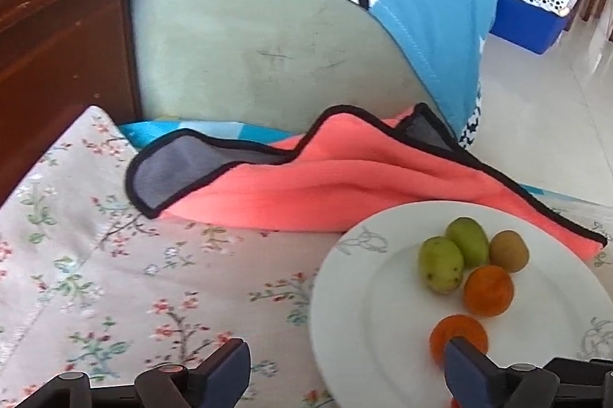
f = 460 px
- Which direction, right or left, gets the tangerine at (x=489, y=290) over to the pink cloth at (x=349, y=171)?
- Left.
- With respect to the picture, does the pink cloth at (x=349, y=171) head down or up to reach the green fruit at (x=441, y=259)?
- Down.
- Where the pink cloth at (x=349, y=171) is the reference, is the green fruit at (x=441, y=259) right or left of it in the photo?
- Right.
- Keeping the white plate at (x=373, y=312) where it is, which way must the tangerine be moved to reach it, right or left?
- Left.
- Using the pink cloth at (x=349, y=171) as the anchor, which vertical direction in the image is the white plate at (x=373, y=312)? Answer up or down.
- Down.
- In the image, should the pink cloth at (x=349, y=171) move up or down to reach the tangerine?
- Down.
- Is the green fruit at (x=441, y=259) small enough across to fit between gripper fingers set to 13 millimeters?
- No.
